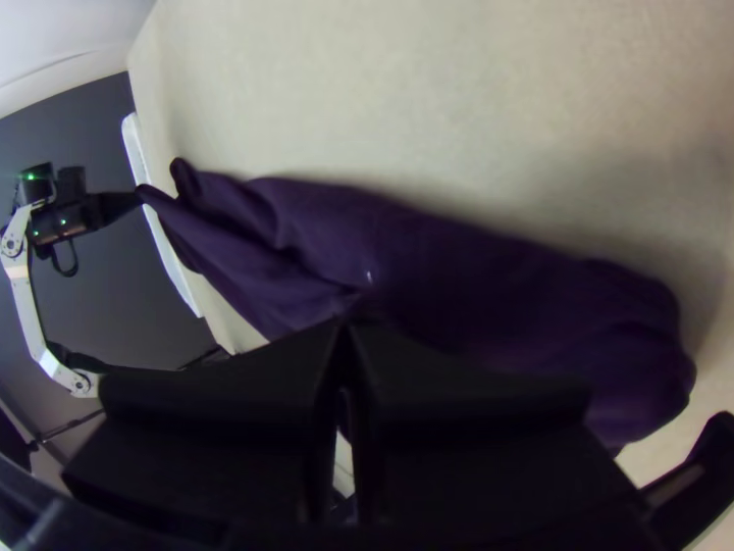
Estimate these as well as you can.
How far into the scene is pixel column 266, row 193, counting from the camera?
(A) 394mm (B) 237mm
Answer: (B) 237mm
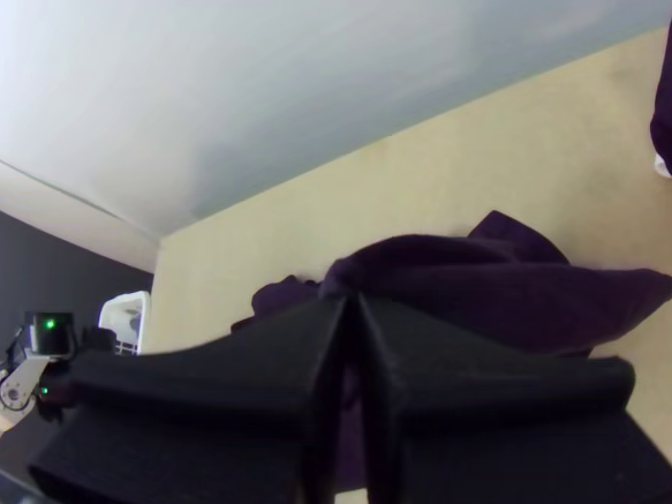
How far into the scene is pixel column 345, row 95, counting from the camera?
(A) 579mm (B) 1625mm (C) 970mm
Answer: (A) 579mm
